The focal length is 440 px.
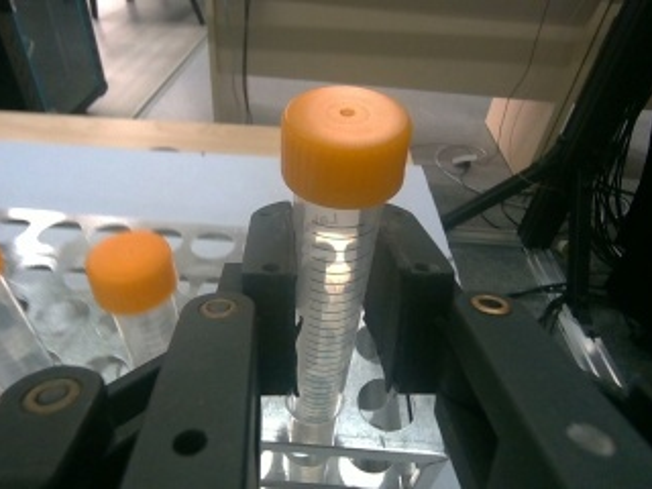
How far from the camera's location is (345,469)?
14.3 centimetres

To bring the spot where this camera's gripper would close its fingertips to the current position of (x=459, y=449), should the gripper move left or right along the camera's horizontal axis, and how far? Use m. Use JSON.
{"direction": "right", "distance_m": 0.021}

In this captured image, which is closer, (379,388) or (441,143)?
(379,388)

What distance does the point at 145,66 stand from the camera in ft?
7.875

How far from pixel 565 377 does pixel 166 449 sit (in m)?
0.051

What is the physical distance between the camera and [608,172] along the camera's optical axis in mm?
1240

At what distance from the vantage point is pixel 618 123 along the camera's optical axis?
1.141 meters

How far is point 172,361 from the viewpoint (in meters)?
0.061

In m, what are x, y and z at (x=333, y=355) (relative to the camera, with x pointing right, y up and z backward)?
(0.001, -0.025, -0.099)

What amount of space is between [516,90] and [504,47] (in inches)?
5.69

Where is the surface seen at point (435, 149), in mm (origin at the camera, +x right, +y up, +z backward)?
(453, 398, -1891)

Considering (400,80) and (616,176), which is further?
(400,80)

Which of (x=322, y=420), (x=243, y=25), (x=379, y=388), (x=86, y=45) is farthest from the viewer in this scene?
(x=86, y=45)

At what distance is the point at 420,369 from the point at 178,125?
1.472 ft

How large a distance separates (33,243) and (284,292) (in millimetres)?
157

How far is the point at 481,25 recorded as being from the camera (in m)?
1.329

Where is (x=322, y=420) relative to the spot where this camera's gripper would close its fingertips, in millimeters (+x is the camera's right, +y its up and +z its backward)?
(-2, -38, -3)

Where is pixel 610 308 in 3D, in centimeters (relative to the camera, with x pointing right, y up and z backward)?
(78.5, -17.8, -127.5)

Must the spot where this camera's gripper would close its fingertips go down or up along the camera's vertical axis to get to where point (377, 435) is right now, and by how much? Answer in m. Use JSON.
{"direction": "down", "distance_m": 0.049}

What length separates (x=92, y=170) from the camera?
358mm

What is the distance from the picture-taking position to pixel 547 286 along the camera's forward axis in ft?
4.197

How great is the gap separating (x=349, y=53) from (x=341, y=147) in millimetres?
1466

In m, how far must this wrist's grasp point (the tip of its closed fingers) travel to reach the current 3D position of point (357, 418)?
0.053

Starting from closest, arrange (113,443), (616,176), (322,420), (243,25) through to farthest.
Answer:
(113,443)
(322,420)
(616,176)
(243,25)

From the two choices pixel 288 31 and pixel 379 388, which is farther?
pixel 288 31

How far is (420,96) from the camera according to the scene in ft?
7.651

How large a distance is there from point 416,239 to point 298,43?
4.767 ft
